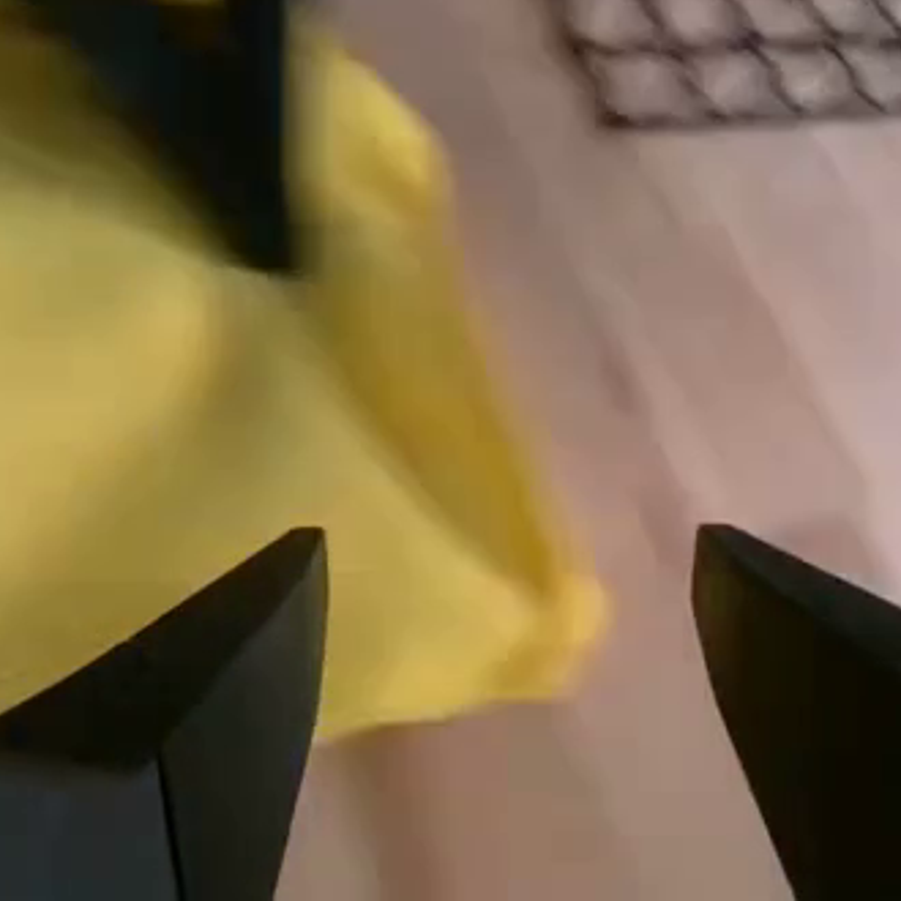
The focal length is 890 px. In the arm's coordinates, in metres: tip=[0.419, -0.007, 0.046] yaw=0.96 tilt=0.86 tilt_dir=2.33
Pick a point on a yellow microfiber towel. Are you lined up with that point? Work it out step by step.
Yellow microfiber towel: pixel (88, 405)
Spot straight below the gripper: (426, 649)
Error right in the picture ≈ -0.062 m
Error up in the picture ≈ 0.037 m
Picture right, in the arm's axes = (cos(yaw), sin(yaw)) = (cos(0.96), sin(0.96)) = (0.574, 0.819)
Picture up, in the arm's axes = (-sin(yaw), cos(yaw)) = (-0.819, 0.574)
Move = error right * picture right + error up * picture up = -0.062 * (0.574, 0.819) + 0.037 * (-0.819, 0.574) = (-0.066, -0.030) m
Goal = tip + move = (0.419, -0.007) + (-0.066, -0.030) = (0.353, -0.037) m
Length of the move = sqrt((-0.066)^2 + (-0.030)^2) = 0.072 m
Lined up (within 0.02 m)? 0.072 >= 0.02, so no
